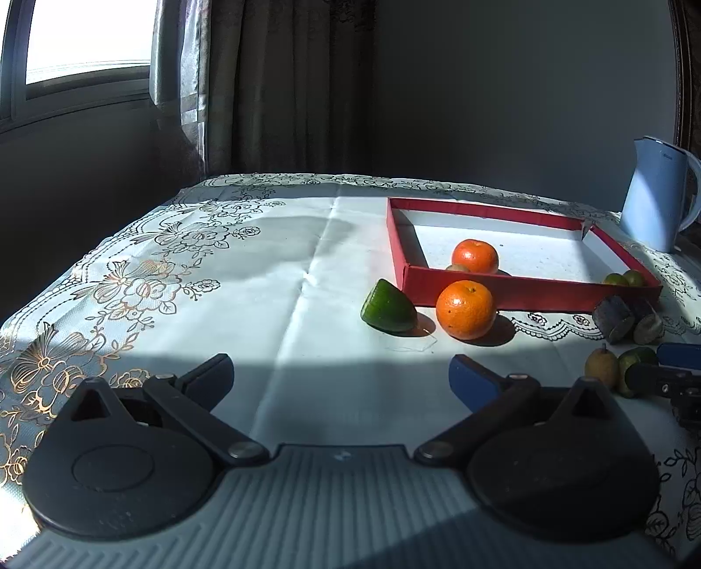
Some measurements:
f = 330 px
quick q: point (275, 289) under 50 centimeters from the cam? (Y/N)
Y.

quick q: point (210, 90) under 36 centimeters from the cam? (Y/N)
N.

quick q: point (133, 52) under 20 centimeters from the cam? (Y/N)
N.

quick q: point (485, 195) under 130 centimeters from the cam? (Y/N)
Y.

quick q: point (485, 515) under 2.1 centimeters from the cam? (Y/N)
N.

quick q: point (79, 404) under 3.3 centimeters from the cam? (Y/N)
N.

